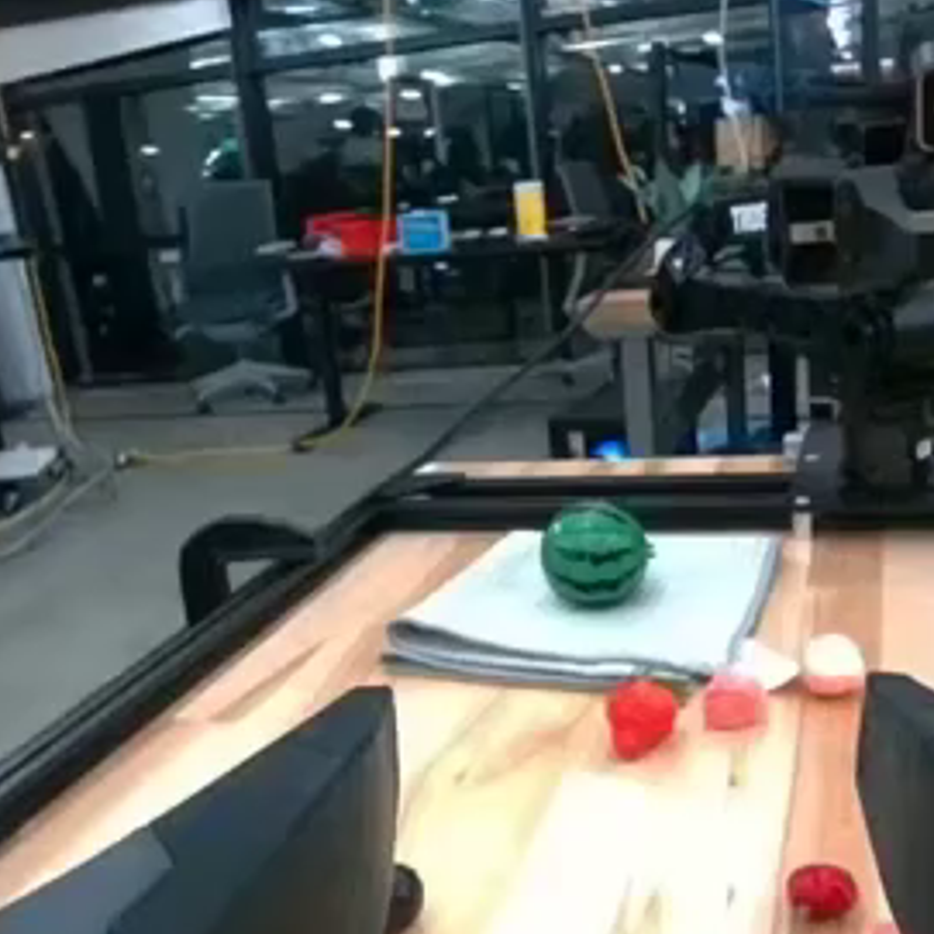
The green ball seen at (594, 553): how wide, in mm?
Approximately 59 mm.

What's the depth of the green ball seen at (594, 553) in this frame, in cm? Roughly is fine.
It's roughly 62 cm from the lens.

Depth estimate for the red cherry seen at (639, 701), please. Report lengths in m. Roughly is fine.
Approximately 0.50 m.

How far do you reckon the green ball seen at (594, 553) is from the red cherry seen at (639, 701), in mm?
roughly 135 mm

